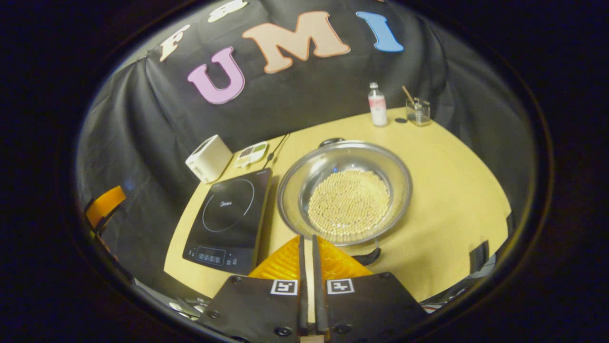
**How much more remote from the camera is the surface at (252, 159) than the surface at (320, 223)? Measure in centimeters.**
around 32.1 cm

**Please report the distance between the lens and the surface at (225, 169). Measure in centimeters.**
around 69.7 cm

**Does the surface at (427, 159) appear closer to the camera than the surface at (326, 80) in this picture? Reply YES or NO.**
YES

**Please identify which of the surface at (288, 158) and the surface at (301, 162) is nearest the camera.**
the surface at (301, 162)

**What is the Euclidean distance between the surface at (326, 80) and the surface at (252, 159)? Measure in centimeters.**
around 49.4 cm

